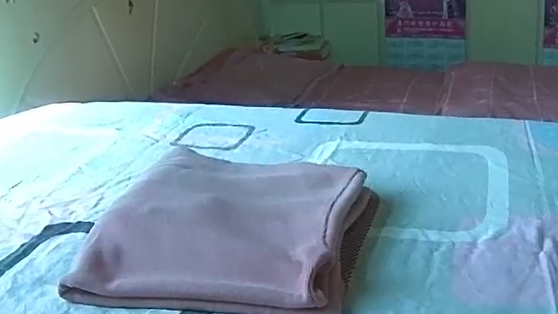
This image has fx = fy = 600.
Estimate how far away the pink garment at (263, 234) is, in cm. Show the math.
True size ≈ 25.8 cm
Edges: (96, 223), (361, 241)
Size in pixels = √((361 - 96)² + (241 - 223)²) = 266 px
Depth = focal length × true size / size in pixels = 600 × 25.8 / 266 = 58.2 cm
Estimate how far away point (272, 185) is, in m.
0.636
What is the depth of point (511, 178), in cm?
68.7
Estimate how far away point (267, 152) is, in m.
0.800
